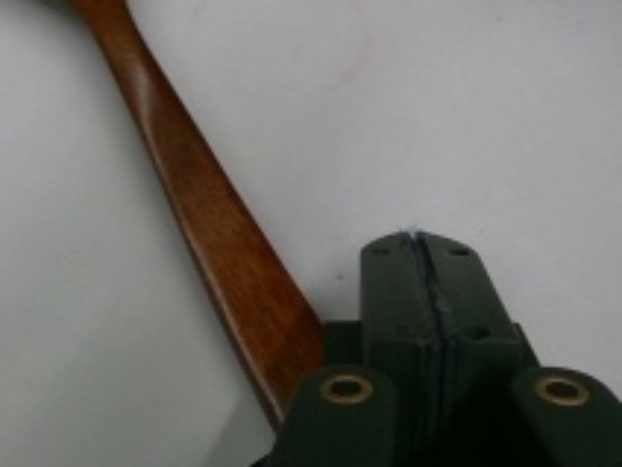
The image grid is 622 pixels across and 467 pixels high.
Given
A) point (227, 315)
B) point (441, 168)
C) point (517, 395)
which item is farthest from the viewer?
point (441, 168)

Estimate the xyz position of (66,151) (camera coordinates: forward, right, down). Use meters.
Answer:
(0.127, -0.047, -0.016)

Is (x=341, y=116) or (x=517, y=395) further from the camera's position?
(x=341, y=116)

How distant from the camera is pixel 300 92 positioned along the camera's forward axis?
133mm

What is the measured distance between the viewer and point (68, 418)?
4.09 inches

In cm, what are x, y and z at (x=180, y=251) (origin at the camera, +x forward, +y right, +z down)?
(11.7, -2.3, 0.3)

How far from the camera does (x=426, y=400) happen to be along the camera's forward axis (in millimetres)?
70

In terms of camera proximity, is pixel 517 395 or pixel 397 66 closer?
pixel 517 395

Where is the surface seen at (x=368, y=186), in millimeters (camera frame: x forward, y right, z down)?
(123, 11, -9)

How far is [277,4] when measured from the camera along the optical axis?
14.4 cm

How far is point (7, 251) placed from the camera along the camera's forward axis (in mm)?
117

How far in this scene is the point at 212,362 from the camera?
108mm

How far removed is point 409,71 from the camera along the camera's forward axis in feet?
0.45

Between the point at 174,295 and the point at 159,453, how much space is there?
27mm

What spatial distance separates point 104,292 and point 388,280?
55 millimetres

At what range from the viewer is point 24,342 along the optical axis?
0.11 m

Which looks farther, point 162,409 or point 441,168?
point 441,168

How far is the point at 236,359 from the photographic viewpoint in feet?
0.35

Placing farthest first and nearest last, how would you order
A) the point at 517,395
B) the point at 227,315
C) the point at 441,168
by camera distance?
the point at 441,168 > the point at 227,315 > the point at 517,395

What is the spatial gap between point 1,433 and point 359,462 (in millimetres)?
73

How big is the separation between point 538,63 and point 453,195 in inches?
1.60

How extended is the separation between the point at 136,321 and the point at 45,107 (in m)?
0.05

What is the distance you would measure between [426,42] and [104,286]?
0.278 ft
